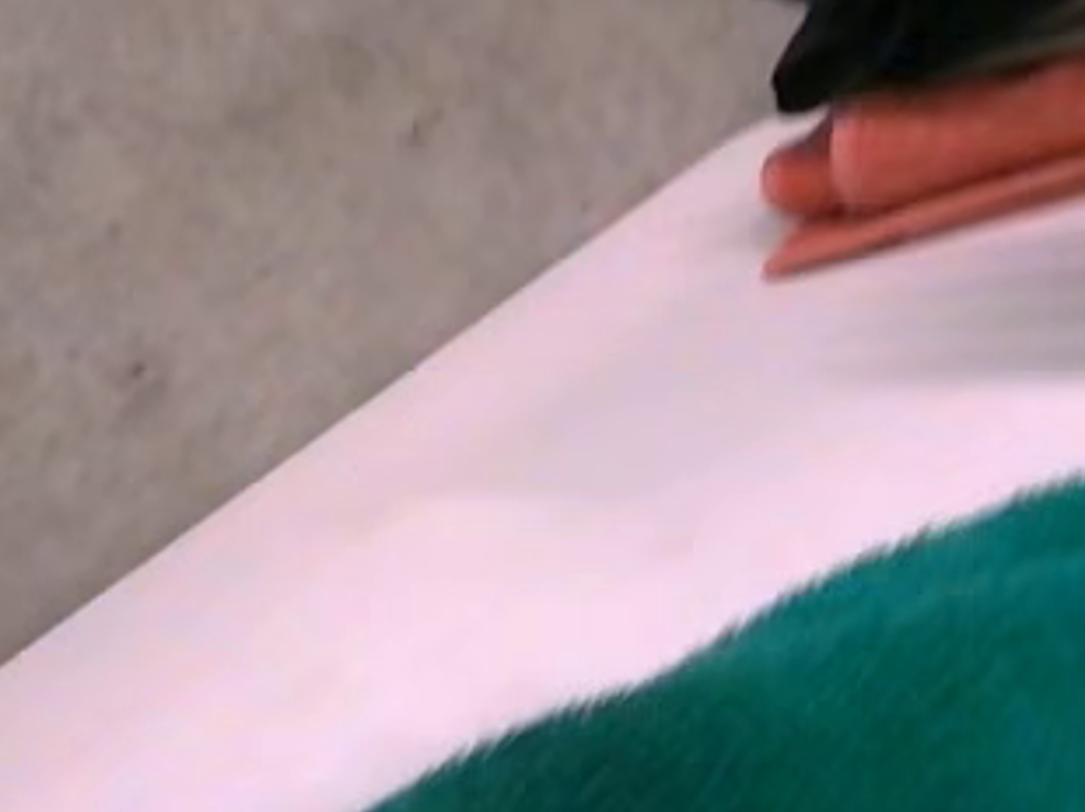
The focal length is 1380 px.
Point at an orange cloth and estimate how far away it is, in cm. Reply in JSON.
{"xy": [904, 166], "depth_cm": 49.6}
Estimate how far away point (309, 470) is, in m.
0.638
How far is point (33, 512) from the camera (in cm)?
61.1
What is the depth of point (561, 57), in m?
0.832
